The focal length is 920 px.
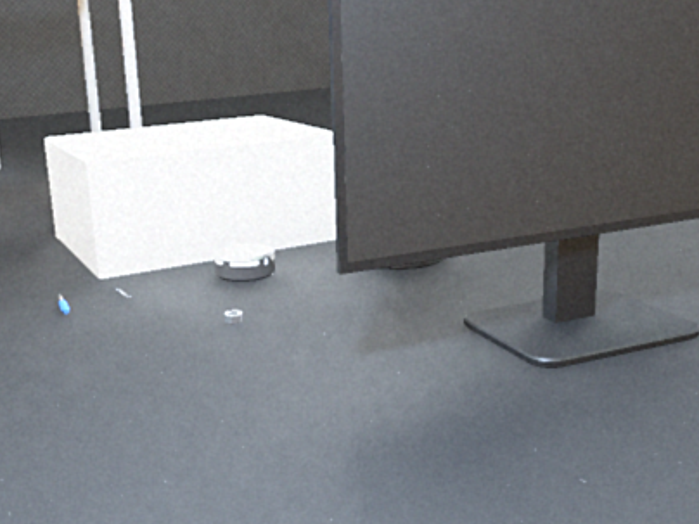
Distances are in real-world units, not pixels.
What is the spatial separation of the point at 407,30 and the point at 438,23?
0.112ft

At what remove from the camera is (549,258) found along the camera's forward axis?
1048 millimetres

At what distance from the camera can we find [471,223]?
37.90 inches

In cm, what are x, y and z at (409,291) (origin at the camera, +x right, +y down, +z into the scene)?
(7.8, 3.9, 121.3)

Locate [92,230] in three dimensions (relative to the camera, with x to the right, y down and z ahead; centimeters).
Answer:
(-36.9, -4.5, 129.6)

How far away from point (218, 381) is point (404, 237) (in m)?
0.241

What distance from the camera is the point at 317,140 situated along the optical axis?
1428 millimetres

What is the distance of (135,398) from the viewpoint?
2.962 feet

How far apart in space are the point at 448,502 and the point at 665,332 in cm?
42.3

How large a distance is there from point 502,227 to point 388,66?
8.64 inches

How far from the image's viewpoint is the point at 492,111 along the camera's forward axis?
37.01 inches

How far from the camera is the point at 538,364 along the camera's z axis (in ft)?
3.137

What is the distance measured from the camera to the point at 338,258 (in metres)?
0.911

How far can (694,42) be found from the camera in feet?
3.364

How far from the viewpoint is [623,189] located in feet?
3.395

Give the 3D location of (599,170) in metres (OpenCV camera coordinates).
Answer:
(0.271, -0.100, 1.014)

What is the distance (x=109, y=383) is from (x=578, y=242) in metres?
0.536
